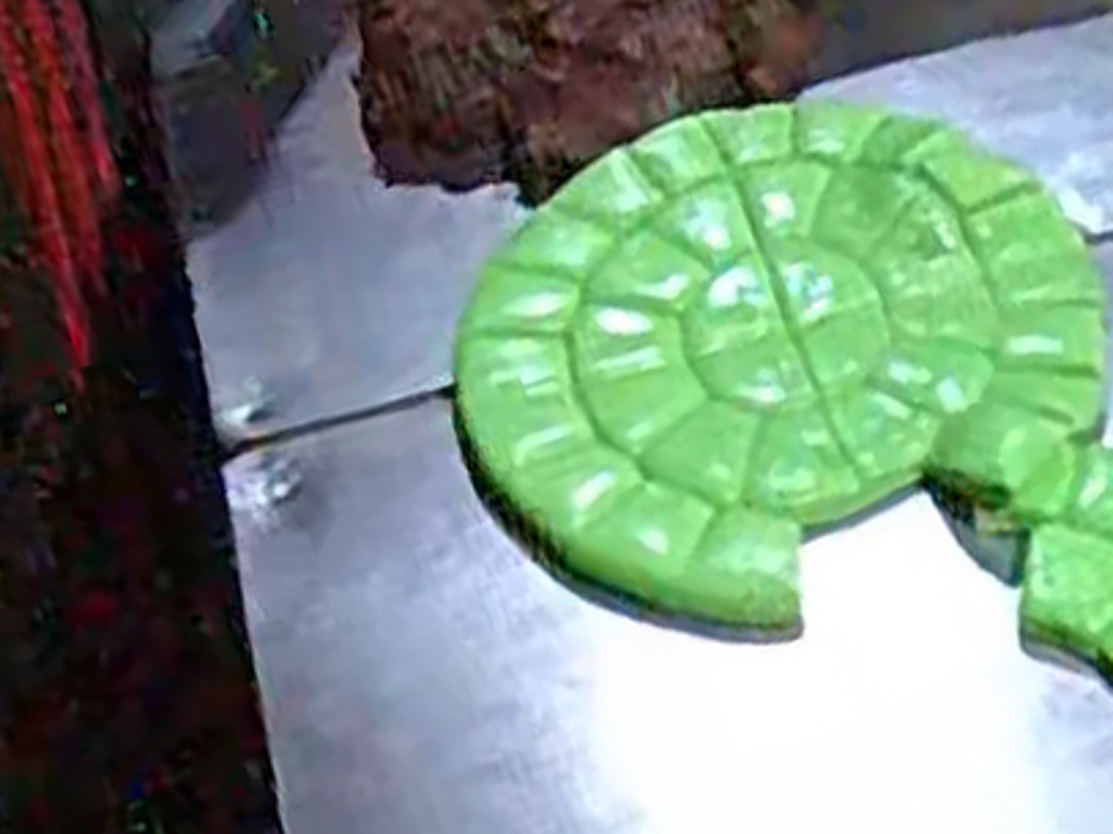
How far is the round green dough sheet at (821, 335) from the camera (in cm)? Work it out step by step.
Endpoints: (455, 367), (1106, 367)
Real size ≈ 28.9 cm
Size in pixels = 1106 - 455 = 651 px
Focal length ≈ 1910 px
Depth = focal length × real size / size in pixels = 1910 × 28.9 / 651 = 84.8 cm
